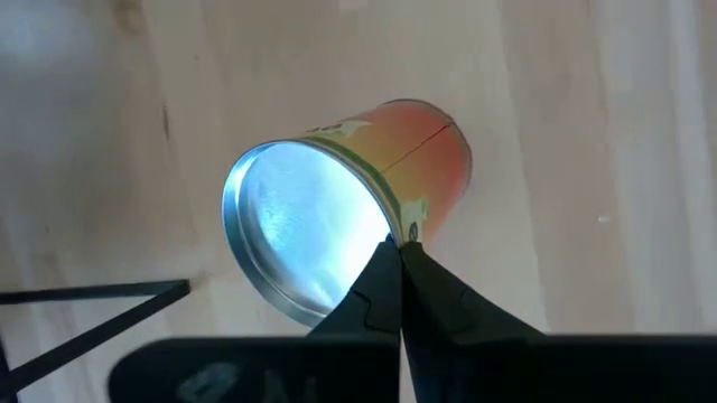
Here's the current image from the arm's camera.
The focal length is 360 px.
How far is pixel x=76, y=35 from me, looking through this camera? 27.8 cm
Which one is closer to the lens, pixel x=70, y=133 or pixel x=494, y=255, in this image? Pixel x=494, y=255
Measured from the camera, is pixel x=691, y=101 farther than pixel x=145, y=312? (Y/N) N
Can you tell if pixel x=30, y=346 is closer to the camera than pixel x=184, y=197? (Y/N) N
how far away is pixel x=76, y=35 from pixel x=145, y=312 21.9 cm
